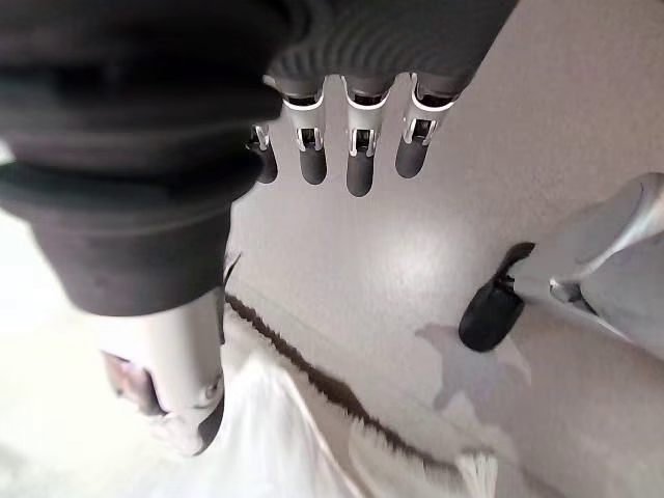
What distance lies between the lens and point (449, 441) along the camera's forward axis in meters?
0.564

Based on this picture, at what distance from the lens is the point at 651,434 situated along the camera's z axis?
50.3 centimetres

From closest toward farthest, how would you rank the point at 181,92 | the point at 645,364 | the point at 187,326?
1. the point at 181,92
2. the point at 187,326
3. the point at 645,364

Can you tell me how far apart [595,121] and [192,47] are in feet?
2.380

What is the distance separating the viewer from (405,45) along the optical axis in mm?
96

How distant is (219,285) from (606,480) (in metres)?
0.705

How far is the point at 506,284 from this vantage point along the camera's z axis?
0.548 meters

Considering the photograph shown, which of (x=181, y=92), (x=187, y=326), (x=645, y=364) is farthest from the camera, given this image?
(x=645, y=364)

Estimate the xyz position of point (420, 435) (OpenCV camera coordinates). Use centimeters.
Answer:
(18.3, 29.9, 57.6)

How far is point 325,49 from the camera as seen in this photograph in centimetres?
8.1

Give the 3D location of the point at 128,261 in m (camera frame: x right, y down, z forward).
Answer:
(-0.048, -0.001, 0.084)

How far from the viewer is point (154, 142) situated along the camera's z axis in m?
0.065

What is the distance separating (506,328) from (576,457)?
0.753 ft

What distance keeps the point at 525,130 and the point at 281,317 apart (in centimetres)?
57.1

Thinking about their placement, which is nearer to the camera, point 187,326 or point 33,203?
point 33,203

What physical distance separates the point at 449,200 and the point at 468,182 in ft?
0.149

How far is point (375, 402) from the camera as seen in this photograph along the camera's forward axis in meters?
0.604

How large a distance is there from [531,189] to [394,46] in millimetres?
596

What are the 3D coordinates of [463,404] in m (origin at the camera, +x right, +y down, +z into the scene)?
(0.253, 0.240, 0.567)

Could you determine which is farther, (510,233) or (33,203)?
(510,233)

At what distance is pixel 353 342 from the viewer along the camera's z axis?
63.3 centimetres

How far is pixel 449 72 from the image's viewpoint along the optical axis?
0.139 metres

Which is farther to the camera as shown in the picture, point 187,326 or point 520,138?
point 520,138
